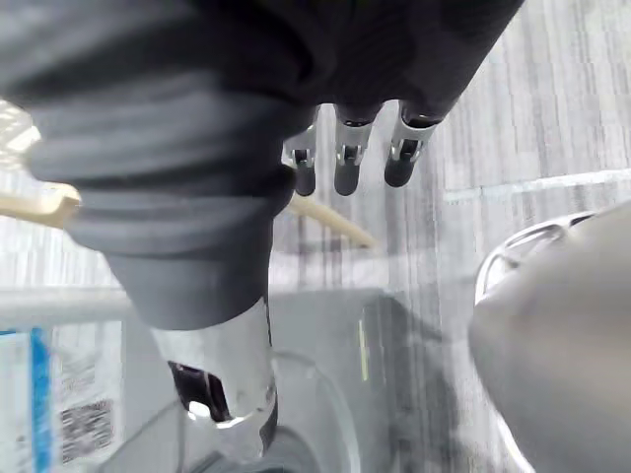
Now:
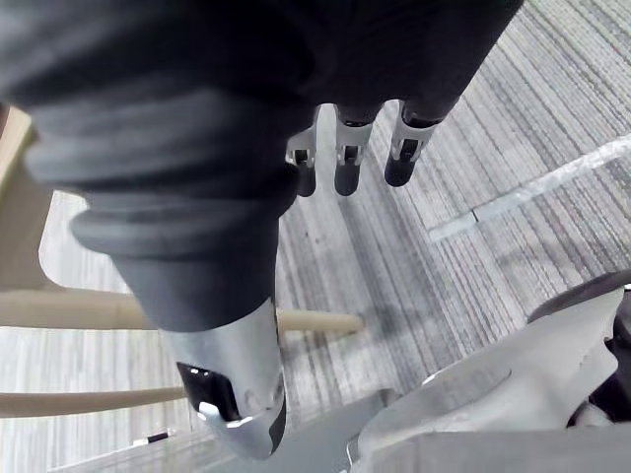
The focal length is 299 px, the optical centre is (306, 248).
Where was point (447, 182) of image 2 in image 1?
[473, 160]
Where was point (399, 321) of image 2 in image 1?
[402, 248]
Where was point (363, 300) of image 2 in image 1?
[379, 227]
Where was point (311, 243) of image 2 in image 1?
hidden
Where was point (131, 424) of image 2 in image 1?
hidden
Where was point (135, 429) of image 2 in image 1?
hidden
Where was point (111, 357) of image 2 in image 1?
hidden
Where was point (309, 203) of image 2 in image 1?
hidden
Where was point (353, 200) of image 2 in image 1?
hidden
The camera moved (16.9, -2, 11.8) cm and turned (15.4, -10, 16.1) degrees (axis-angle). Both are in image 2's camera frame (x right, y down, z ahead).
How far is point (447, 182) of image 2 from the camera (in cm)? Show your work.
Match in image 1: (473, 160)
Lens distortion: small
Without the rotation = (473, 160) rotated by (-15.4, 10, -16.1) degrees = (512, 185)
Parallax in x = 512 − 447 = 65 px
Pixels from centre = 512 − 306 = 206 px
Depth = (focal length × move right − pixels from centre × move ahead) / parallax = (299 × 16.9 − 206 × 11.8) / 65 = (5053.1 − 2430.8) / 65 = 2622.3 / 65 = 40.3 cm
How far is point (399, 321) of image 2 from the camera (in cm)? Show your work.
Match in image 1: (402, 248)
Lens distortion: small
Without the rotation = (402, 248) rotated by (-15.4, 10, -16.1) degrees = (474, 295)
Parallax in x = 474 − 399 = 75 px
Pixels from centre = 474 − 306 = 168 px
Depth = (focal length × move right − pixels from centre × move ahead) / parallax = (299 × 16.9 − 168 × 11.8) / 75 = (5053.1 − 1982.4) / 75 = 3070.7 / 75 = 40.9 cm
